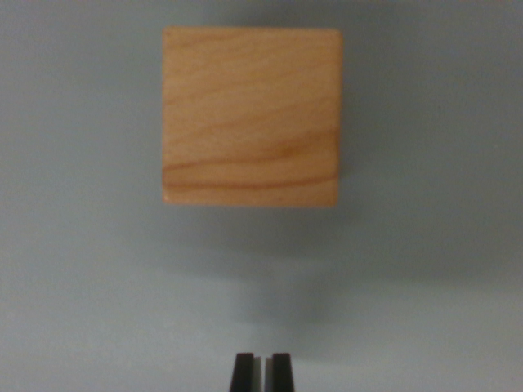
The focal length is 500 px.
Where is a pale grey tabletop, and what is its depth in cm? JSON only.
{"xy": [82, 286], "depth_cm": 16.9}
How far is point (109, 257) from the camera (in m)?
0.17
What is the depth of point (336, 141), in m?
0.12
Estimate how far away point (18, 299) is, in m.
0.17
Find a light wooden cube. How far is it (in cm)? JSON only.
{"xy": [251, 116], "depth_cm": 12.2}
